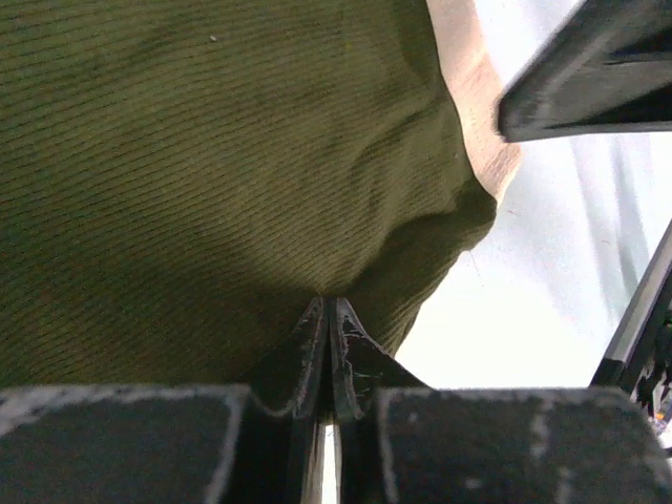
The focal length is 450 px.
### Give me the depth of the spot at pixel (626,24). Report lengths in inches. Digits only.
5.2

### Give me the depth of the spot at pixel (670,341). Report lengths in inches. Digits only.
15.5

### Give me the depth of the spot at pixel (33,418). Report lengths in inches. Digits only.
1.3

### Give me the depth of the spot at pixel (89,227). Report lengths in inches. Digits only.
4.1

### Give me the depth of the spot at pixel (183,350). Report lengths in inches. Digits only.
4.8

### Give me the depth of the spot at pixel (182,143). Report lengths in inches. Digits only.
4.5

